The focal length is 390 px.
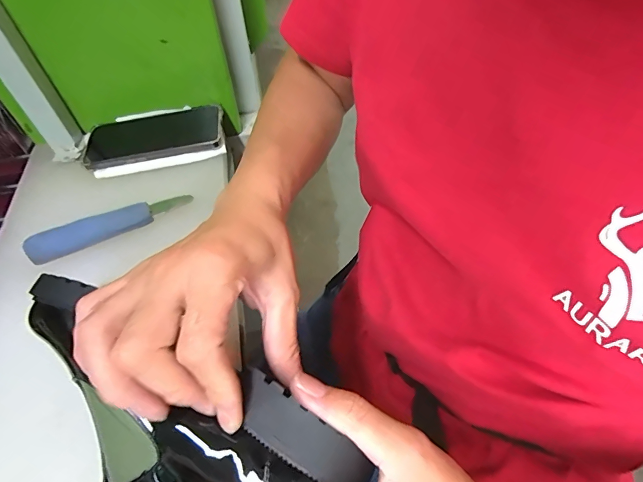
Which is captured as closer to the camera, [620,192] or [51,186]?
[620,192]

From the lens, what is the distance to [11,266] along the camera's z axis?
37.5cm

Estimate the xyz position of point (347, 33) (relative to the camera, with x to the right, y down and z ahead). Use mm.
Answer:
(21, -165, 314)

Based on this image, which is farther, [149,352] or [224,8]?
[224,8]

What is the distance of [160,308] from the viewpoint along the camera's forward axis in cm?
20.1

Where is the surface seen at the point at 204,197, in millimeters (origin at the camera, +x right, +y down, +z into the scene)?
(-128, -48, 429)

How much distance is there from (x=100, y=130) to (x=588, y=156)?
19.95 inches

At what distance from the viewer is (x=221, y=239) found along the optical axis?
22.2 cm

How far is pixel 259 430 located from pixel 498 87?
21.7 cm

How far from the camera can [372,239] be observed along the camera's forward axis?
1.180 feet

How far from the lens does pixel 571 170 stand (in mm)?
173

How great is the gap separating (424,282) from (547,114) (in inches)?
5.97

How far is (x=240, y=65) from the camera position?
52.9 centimetres

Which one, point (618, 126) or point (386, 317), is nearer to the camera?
point (618, 126)

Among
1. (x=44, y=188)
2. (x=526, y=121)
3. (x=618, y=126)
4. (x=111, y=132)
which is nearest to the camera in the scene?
(x=618, y=126)

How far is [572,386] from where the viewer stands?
8.90 inches

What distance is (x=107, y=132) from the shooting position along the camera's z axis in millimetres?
484

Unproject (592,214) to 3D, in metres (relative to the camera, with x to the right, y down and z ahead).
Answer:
(0.116, -0.011, 0.169)

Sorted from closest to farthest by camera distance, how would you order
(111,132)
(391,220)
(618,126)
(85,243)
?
(618,126), (391,220), (85,243), (111,132)

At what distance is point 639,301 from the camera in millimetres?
162

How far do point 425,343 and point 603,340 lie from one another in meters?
0.117

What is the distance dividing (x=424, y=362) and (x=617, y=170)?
186 millimetres

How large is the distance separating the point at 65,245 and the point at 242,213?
216 millimetres
